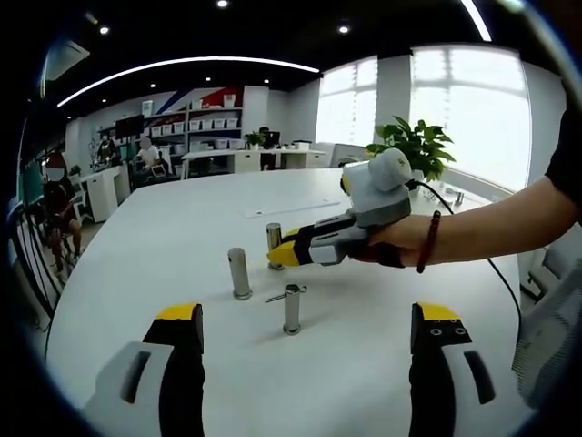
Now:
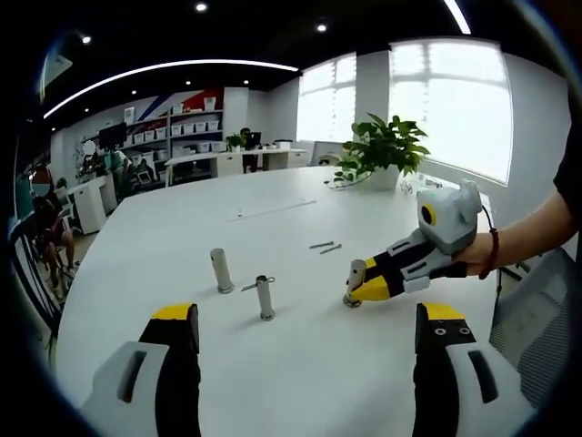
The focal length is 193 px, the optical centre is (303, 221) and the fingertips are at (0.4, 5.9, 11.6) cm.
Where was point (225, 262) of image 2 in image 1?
[244, 265]
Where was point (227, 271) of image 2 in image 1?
[246, 275]
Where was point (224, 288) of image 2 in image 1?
[241, 293]
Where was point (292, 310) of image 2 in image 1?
[320, 324]
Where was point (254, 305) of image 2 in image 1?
[277, 316]
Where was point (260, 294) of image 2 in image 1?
[287, 305]
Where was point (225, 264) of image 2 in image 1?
[244, 267]
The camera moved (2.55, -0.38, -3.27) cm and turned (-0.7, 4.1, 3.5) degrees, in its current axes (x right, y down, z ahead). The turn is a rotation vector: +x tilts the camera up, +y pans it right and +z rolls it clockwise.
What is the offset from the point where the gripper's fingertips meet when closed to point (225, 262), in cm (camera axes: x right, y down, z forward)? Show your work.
In image 1: (244, 265)
Lens distortion: small
With the camera's turn undone = (244, 265) rotated by (0.7, -4.1, -3.5) degrees = (232, 268)
Parallax in x = 232 - 225 = 7 px, too small to triangulate
Estimated depth ≈ 23.6 cm
Right of the camera ≈ -10.3 cm
Down from the camera ≈ 5.5 cm
Offset = (right, down, depth) - fingertips = (-10.3, 5.5, 23.6) - (0.4, 5.9, 11.6) = (-10.7, -0.4, 12.0) cm
Would the fingertips close on that exact spot? no
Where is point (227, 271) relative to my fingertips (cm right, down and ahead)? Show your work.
In image 1: (246, 275)
Lens distortion: small
With the camera's turn undone = (246, 275) rotated by (0.7, -4.1, -3.5) degrees = (234, 278)
Parallax in x = 234 - 227 = 7 px, too small to triangulate
Estimated depth ≈ 24.4 cm
Right of the camera ≈ -10.3 cm
Down from the camera ≈ 6.9 cm
Offset = (right, down, depth) - fingertips = (-10.3, 6.9, 24.4) - (0.4, 5.9, 11.6) = (-10.7, 1.0, 12.8) cm
Would the fingertips close on that exact spot? no
